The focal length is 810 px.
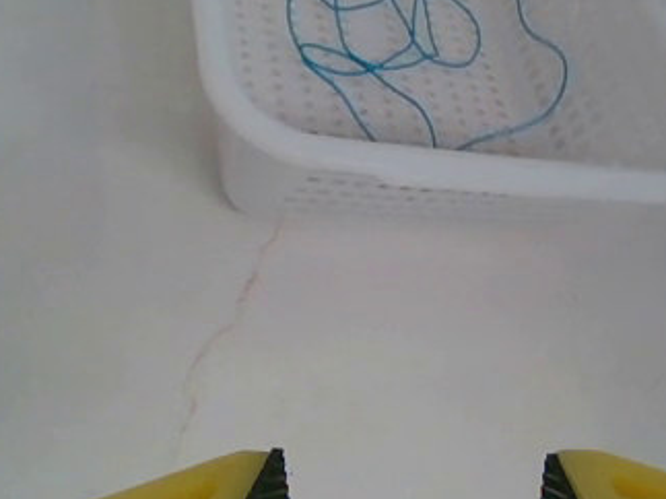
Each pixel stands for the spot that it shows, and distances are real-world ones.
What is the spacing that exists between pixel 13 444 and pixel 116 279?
75 mm

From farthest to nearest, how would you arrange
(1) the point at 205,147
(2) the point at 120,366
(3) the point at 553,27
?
(3) the point at 553,27
(1) the point at 205,147
(2) the point at 120,366

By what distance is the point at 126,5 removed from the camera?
1.365 feet

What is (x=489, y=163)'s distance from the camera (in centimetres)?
30.7

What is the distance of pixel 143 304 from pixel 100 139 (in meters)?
0.083

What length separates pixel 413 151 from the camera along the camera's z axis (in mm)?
295

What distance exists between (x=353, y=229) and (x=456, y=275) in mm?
58

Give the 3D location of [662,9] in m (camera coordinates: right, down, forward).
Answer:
(0.178, -0.130, 0.417)

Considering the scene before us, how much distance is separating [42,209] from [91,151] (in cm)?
3.7

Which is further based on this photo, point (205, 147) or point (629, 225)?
point (629, 225)

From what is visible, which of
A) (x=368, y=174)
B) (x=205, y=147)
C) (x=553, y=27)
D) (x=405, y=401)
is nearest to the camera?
(x=368, y=174)

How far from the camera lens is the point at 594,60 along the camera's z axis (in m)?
0.441

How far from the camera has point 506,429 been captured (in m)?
0.377

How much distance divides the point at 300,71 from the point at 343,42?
3.8 centimetres

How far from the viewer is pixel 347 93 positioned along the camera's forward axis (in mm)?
436

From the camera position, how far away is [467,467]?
0.360 meters

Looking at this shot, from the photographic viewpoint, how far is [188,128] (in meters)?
0.392

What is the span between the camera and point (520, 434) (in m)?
0.379

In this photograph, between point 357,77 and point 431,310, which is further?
point 357,77

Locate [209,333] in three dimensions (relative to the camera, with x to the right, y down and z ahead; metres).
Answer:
(-0.051, 0.034, 0.347)

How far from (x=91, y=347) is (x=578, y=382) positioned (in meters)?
0.233

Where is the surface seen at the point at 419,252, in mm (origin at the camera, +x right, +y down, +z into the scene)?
(44, 1, 408)

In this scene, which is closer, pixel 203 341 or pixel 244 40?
pixel 203 341
